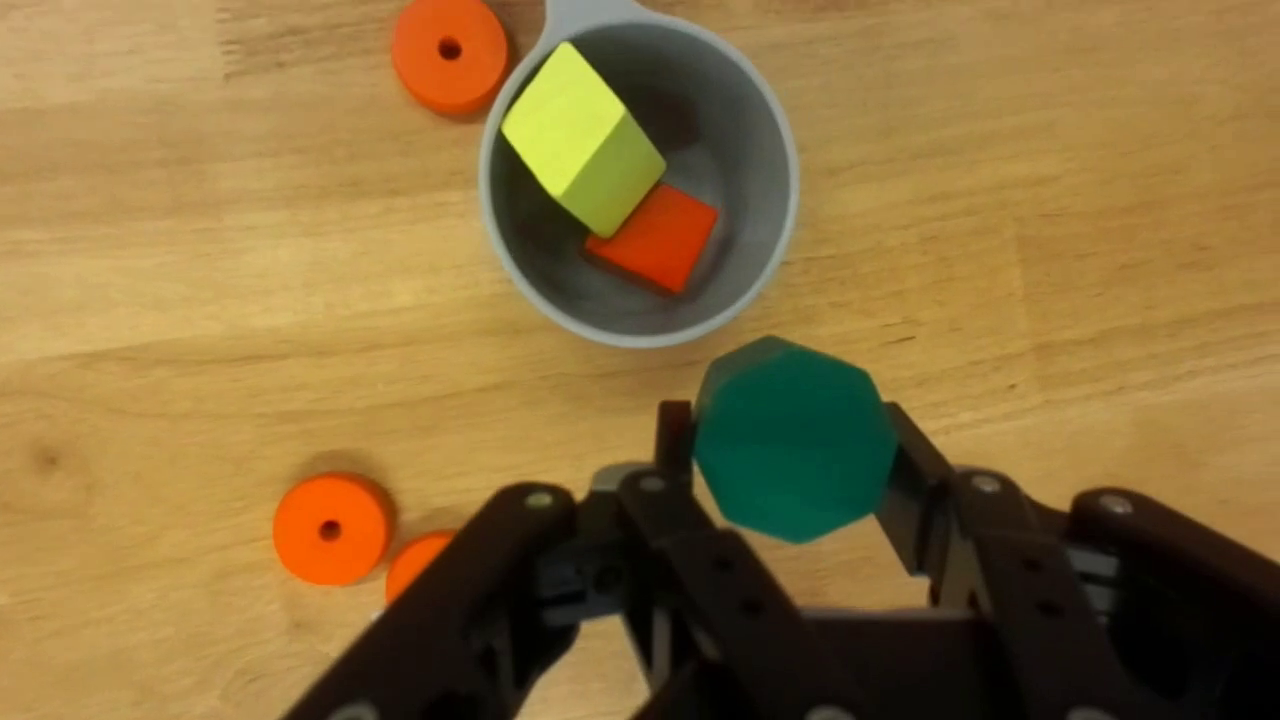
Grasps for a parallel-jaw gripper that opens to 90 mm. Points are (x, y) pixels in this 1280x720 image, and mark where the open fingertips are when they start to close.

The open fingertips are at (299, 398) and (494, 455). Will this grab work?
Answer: No

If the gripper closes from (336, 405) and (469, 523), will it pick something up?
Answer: No

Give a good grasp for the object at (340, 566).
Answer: [[238, 450], [451, 607]]

